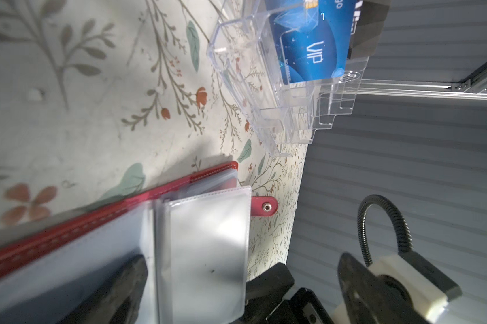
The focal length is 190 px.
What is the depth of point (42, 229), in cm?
6.1
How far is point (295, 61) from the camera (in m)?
0.166
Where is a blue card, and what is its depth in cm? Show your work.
Pixel: (311, 29)
Edges: (272, 35), (351, 24)
Size in the image = √((351 - 272)² + (35 - 24)²) = 80 px
Actual size ≈ 5.3 cm
Depth = focal length × actual size / size in the image = 190 × 5.3 / 80 = 12.6 cm
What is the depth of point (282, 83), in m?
0.185
